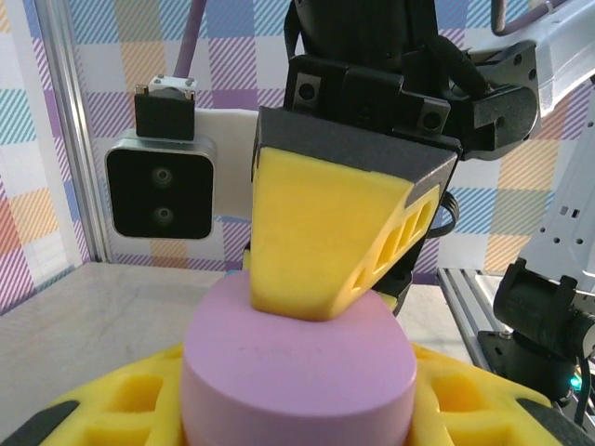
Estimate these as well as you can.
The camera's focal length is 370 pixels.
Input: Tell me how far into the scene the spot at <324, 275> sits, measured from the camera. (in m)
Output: 0.067
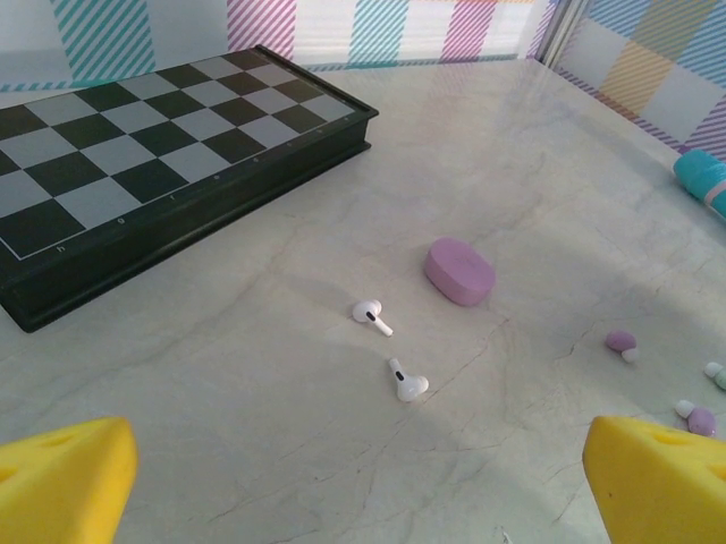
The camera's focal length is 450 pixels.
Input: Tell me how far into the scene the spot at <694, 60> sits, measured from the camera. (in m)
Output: 0.660
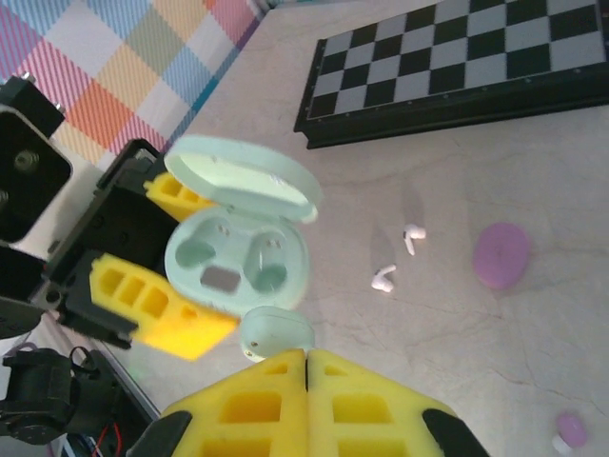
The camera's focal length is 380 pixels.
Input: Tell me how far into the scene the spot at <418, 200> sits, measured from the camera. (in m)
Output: 0.419
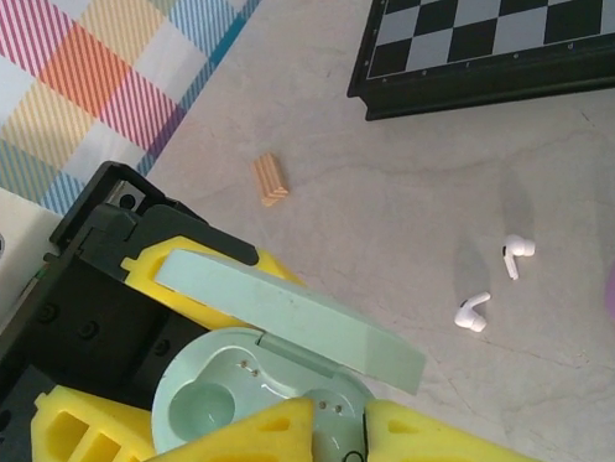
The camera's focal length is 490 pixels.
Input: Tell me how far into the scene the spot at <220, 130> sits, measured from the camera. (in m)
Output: 0.645
